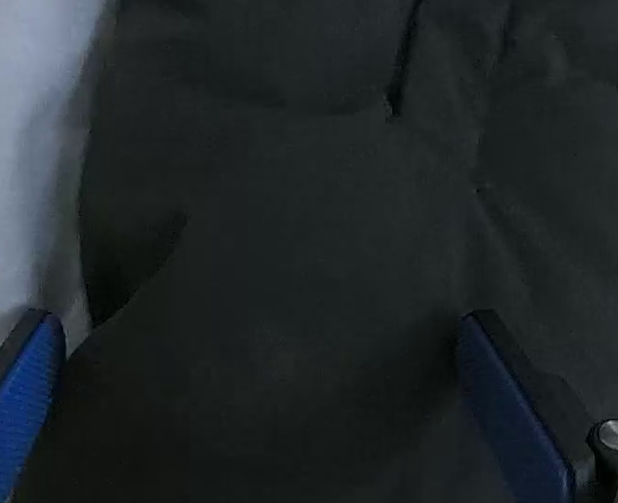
Operator: Find the depth of the point at x=389, y=346. Measure in inches. Use a full sentence.
Robot: The photo places the point at x=389, y=346 at a depth of 4.7 inches.
Operator: How far is the point at x=570, y=172 to the point at x=174, y=13? Measure in inches. Use a full sentence.
Robot: Measured point to point, the point at x=570, y=172 and the point at x=174, y=13 are 4.4 inches apart.
Operator: What's the depth of the point at x=200, y=258 in this frame? Measure in inches. Use a full sentence.
Robot: The point at x=200, y=258 has a depth from the camera of 4.2 inches.
